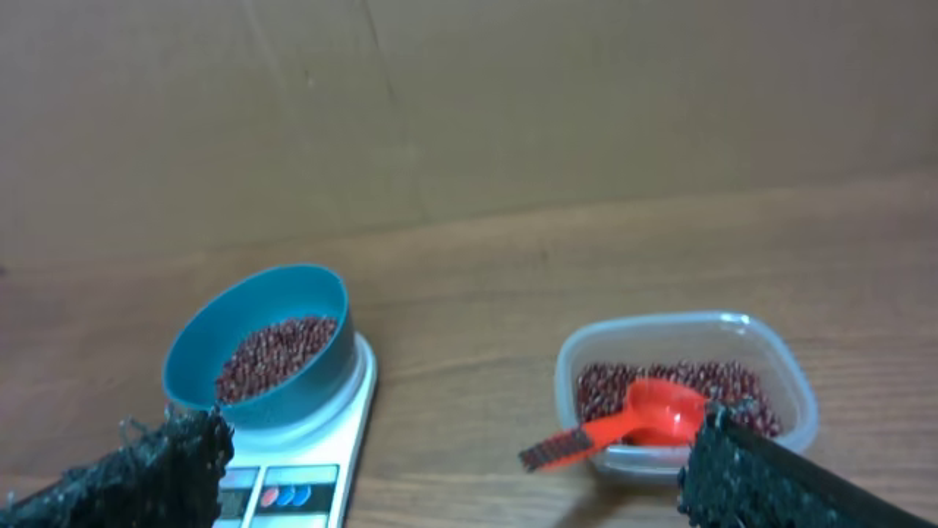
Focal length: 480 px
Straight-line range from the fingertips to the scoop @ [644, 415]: 266 millimetres.
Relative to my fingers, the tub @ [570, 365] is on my right.
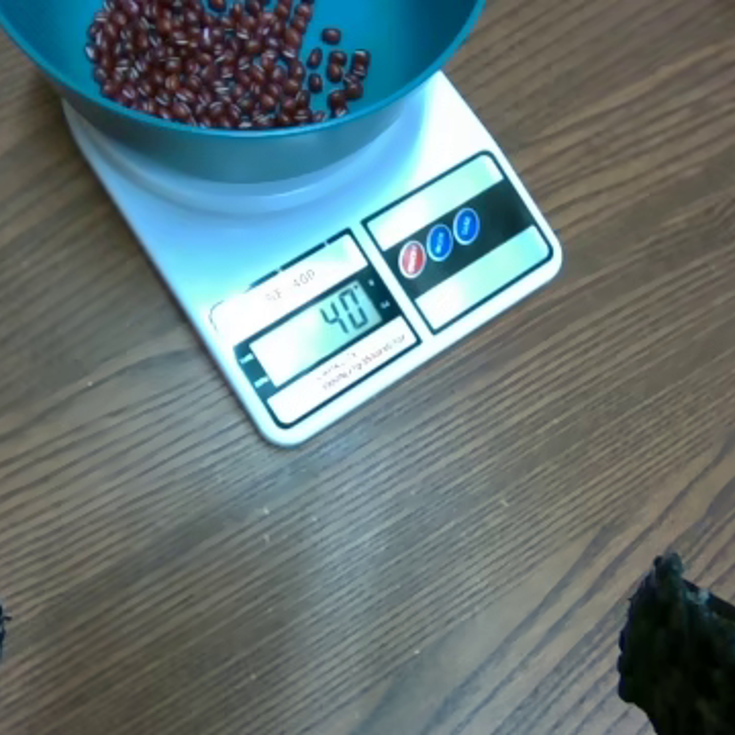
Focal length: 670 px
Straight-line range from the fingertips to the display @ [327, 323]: 177 millimetres.
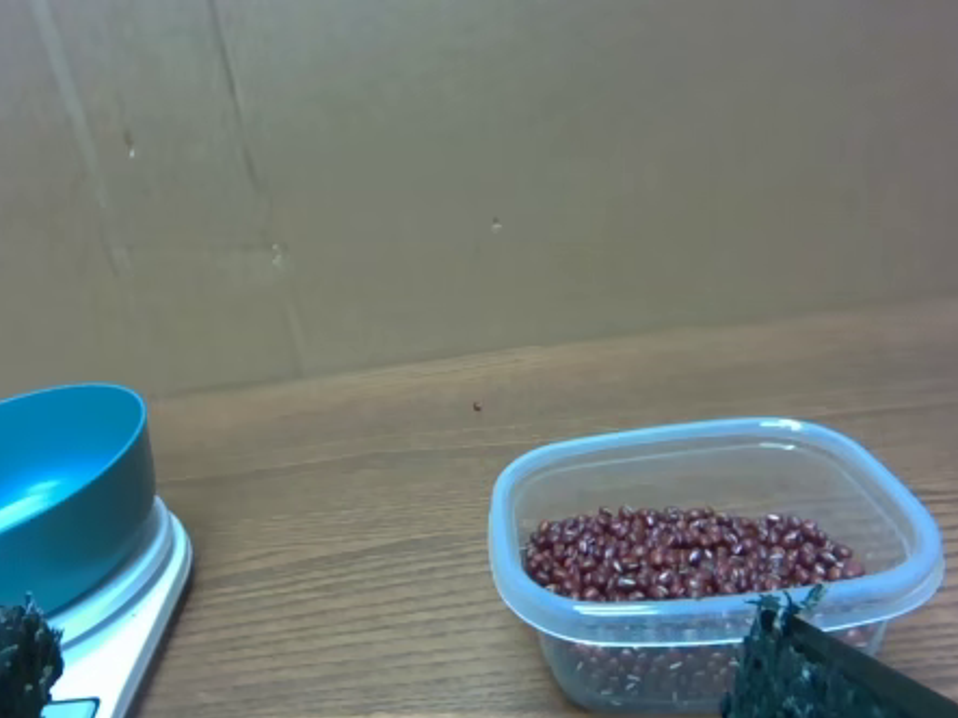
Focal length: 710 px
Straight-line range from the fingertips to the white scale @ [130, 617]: 305 millimetres.
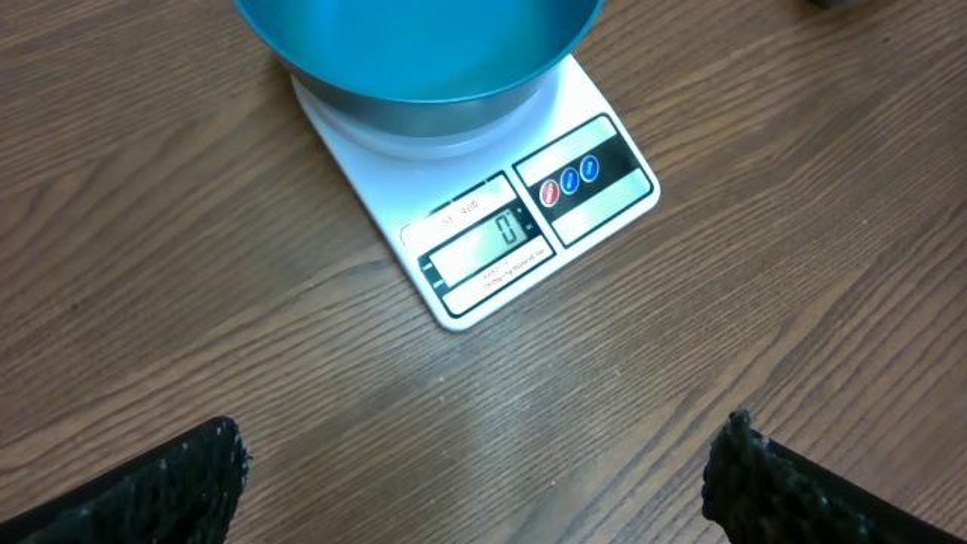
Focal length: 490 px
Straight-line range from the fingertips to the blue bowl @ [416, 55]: 228 millimetres.
